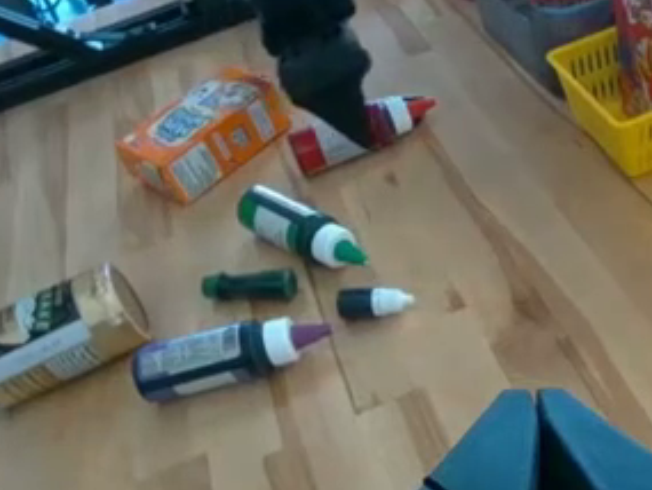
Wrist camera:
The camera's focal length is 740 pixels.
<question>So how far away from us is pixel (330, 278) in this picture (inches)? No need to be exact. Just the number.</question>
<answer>20</answer>
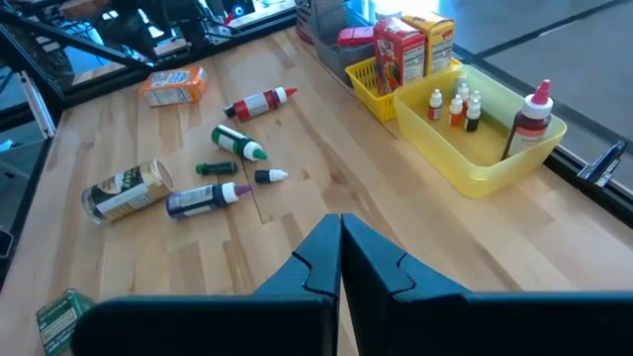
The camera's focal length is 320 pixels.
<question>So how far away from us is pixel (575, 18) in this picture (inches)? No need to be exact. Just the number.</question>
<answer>82</answer>
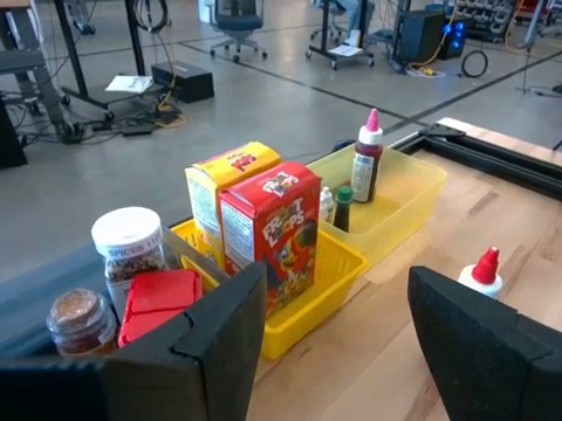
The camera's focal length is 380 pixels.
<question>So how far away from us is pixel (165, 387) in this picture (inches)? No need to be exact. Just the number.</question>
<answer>2</answer>
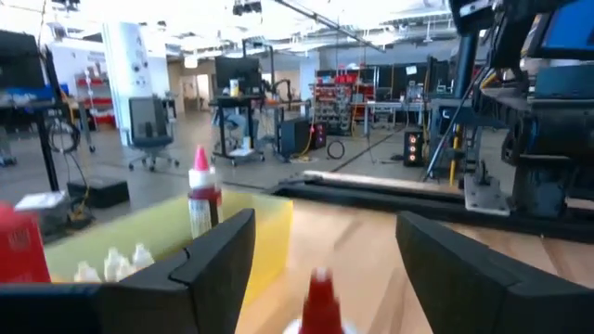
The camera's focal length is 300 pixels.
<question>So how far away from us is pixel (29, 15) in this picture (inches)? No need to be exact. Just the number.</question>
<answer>106</answer>
